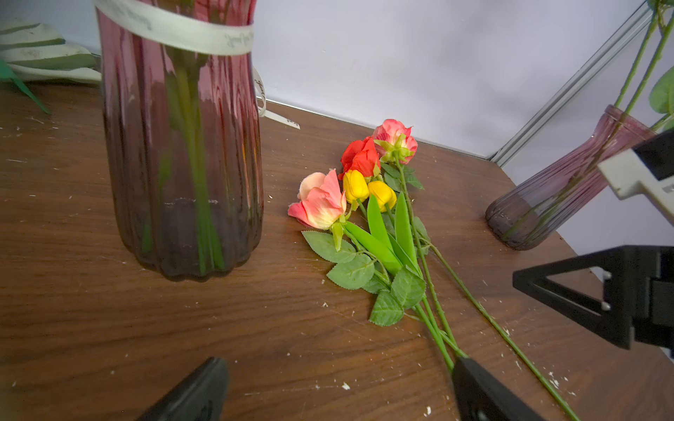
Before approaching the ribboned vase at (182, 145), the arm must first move 80 millimetres left and 69 millimetres up.
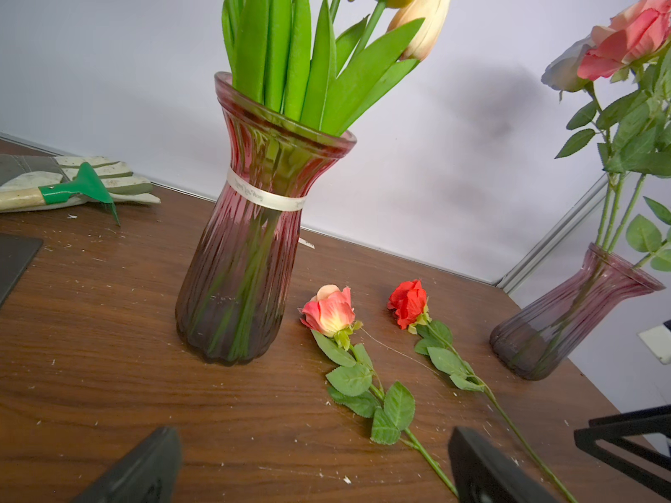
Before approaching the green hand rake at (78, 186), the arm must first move 267 millimetres left and 25 millimetres up.
